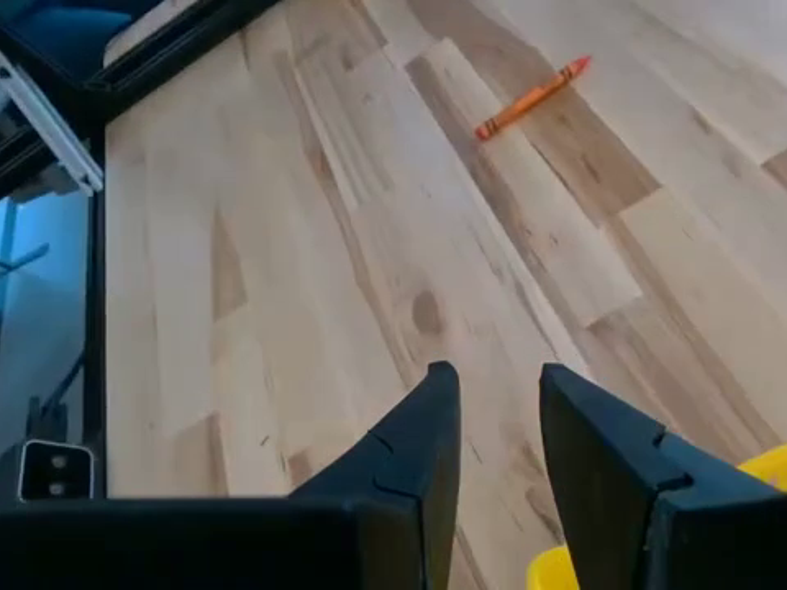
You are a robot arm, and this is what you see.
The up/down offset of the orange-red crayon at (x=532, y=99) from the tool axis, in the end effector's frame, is 0.053 meters up.
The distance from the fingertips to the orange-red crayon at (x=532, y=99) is 0.293 meters.
